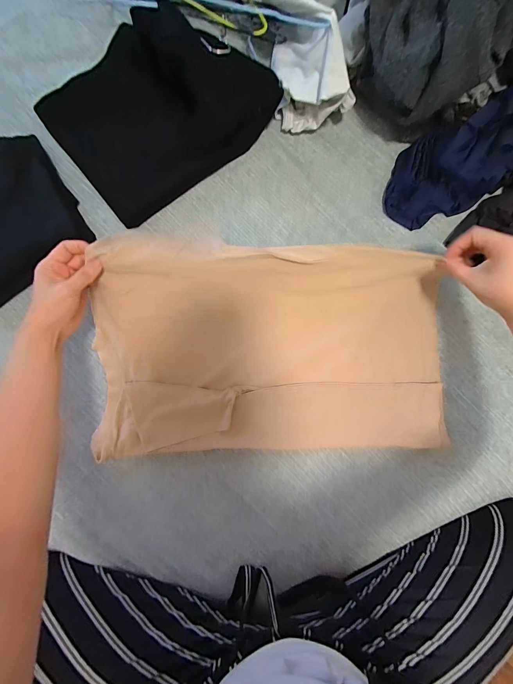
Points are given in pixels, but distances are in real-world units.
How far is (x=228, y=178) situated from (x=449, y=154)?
34.0cm

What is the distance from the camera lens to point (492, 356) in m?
0.463

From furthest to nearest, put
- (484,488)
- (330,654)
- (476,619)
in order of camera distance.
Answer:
(484,488)
(476,619)
(330,654)

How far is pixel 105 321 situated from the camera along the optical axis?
438mm

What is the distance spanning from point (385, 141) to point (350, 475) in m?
0.568

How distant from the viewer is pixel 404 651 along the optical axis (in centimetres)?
37.8

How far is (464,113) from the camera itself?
1.391ft

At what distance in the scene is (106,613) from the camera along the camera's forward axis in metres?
0.416

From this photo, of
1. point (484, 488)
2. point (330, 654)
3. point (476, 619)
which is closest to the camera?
point (330, 654)

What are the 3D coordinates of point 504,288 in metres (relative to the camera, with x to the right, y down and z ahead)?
(0.292, -0.063, 0.331)

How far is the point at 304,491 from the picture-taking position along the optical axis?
457 millimetres

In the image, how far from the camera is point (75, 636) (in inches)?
15.10

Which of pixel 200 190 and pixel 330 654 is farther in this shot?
pixel 200 190

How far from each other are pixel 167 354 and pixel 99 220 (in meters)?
0.259

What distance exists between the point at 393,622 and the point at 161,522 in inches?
14.59

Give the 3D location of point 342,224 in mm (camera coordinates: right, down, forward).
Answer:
(145, -197, 471)

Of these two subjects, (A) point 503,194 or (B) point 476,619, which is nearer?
(B) point 476,619

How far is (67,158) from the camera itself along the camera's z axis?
471 millimetres

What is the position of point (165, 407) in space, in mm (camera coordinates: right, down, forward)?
(-146, 105, 451)

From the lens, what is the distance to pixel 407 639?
0.384m

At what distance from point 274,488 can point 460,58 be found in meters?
0.642

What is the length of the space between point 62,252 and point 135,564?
0.485 m
